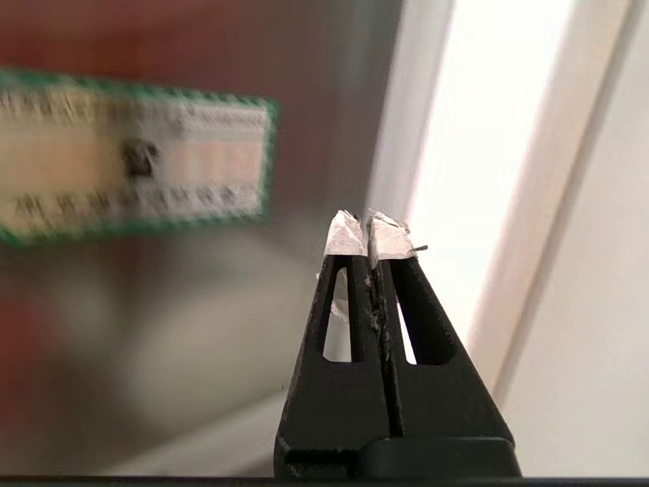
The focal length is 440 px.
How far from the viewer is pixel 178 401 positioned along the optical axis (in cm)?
45.8

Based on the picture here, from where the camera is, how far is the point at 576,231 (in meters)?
0.43

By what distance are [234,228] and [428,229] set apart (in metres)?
0.22

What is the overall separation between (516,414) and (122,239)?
18.12 inches

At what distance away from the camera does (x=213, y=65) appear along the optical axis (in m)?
0.38

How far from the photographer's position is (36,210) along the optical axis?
340 millimetres

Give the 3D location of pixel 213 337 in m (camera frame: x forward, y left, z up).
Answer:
(0.466, 0.121, -0.101)

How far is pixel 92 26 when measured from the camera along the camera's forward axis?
0.32 meters

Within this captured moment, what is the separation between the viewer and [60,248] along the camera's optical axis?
0.36m

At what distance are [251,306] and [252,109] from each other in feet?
0.68

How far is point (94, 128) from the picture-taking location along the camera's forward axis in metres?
0.34

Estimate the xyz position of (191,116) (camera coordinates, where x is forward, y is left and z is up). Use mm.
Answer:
(386, 119, 113)

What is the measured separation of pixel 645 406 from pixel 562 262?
0.501 feet

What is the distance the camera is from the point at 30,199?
0.34 metres

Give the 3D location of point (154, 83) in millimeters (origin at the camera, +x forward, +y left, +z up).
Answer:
(360, 142, 132)

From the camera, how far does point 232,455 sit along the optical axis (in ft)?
1.69

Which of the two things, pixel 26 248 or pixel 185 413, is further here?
pixel 185 413

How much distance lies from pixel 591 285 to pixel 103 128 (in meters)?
0.47

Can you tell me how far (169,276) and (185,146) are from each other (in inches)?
4.89
